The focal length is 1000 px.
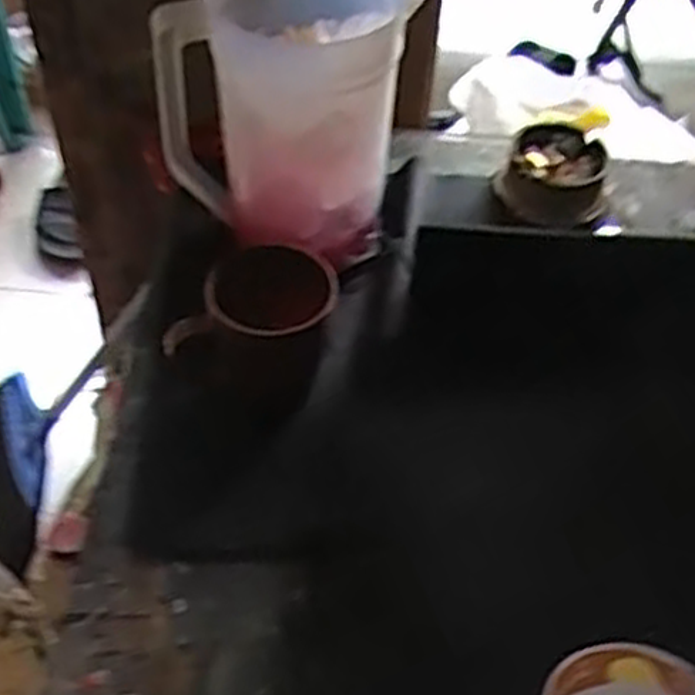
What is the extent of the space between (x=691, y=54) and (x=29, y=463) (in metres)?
1.637

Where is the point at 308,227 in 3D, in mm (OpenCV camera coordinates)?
(-29, -89, 747)

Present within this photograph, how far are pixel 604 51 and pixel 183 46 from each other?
5.399 ft

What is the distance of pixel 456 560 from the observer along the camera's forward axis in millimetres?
632

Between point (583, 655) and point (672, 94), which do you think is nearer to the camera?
point (583, 655)

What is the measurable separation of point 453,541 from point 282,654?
13.3 cm

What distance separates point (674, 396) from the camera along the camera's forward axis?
68.2 centimetres

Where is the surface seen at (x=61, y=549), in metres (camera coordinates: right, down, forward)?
(-0.280, 0.198, 0.974)

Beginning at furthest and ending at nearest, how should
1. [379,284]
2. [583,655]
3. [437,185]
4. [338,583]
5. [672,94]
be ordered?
[672,94]
[437,185]
[379,284]
[338,583]
[583,655]

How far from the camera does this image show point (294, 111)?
0.691 m

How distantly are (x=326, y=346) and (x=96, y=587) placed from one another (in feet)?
0.774

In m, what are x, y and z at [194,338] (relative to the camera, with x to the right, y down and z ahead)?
(-0.099, -0.006, 0.650)

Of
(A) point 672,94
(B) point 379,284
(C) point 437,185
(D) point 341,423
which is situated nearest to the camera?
(D) point 341,423

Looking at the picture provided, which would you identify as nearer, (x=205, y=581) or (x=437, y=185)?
(x=205, y=581)

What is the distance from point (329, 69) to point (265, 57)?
0.159 feet

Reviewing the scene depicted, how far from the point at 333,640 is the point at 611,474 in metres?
0.226

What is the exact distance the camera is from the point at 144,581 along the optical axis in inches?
24.13

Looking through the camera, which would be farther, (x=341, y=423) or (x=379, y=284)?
(x=379, y=284)

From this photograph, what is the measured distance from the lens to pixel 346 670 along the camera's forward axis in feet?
1.888

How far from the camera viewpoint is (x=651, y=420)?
68.2cm

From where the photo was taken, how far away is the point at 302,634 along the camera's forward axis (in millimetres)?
595

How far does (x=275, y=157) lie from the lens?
71.8cm

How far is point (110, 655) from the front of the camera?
58.7 cm
